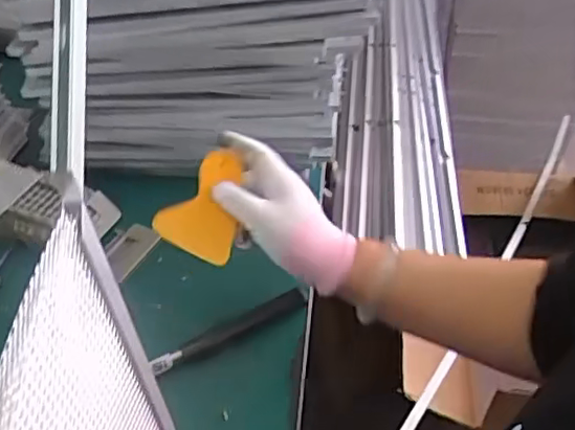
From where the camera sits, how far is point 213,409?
56.2 cm

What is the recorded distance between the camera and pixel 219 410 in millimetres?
564

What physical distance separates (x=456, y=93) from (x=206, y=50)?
1169 mm

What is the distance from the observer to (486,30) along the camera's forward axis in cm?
157.0

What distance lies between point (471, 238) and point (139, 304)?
734 mm

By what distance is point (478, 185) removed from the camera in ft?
4.169

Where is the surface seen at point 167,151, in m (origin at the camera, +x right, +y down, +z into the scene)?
(-0.143, -0.076, 0.760)

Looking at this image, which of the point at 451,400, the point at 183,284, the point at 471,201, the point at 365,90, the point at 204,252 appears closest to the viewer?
the point at 204,252

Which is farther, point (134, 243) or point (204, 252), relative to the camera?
point (134, 243)

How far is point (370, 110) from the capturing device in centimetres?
108.7

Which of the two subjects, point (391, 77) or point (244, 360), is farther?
point (391, 77)

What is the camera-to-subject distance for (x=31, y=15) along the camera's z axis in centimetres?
58.4

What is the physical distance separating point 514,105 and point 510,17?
0.250m

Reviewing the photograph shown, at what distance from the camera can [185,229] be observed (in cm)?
54.3

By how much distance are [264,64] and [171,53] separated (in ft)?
0.314

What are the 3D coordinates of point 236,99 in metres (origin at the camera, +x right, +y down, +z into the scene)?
(-0.058, -0.128, 0.715)

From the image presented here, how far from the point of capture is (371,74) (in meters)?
1.147

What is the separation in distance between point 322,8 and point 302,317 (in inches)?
11.67

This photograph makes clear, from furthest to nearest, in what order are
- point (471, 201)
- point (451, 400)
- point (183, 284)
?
point (471, 201) → point (451, 400) → point (183, 284)

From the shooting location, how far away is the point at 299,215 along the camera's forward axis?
534 millimetres

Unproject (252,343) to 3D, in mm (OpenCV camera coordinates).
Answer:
(-33, 121, 603)

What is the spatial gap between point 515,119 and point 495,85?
108mm

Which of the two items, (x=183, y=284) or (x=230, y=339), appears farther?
(x=183, y=284)
